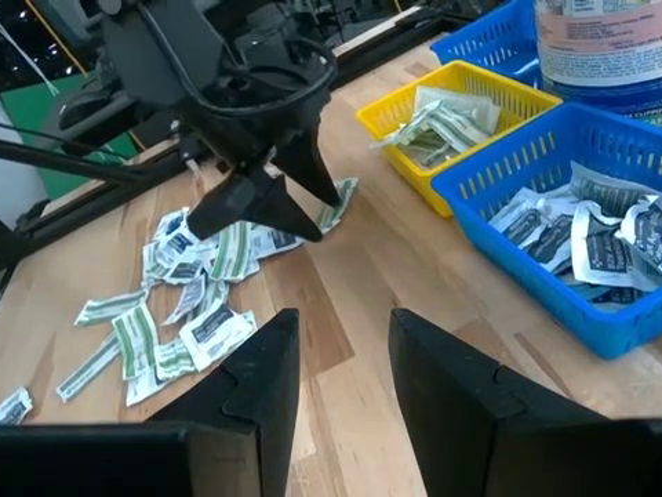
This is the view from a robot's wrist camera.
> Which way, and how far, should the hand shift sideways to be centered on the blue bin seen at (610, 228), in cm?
15.0cm to the right
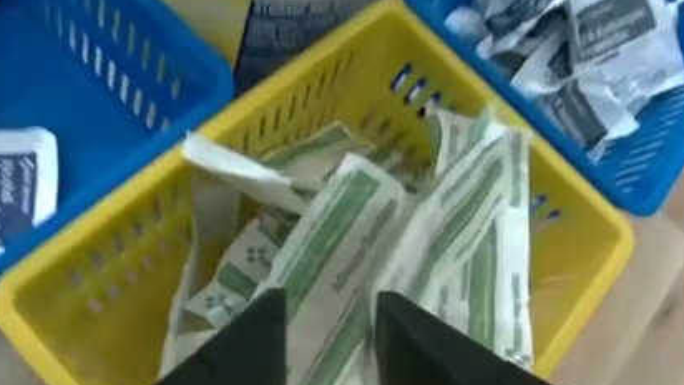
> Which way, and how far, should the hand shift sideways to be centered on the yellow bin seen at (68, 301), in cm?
7.0cm to the left
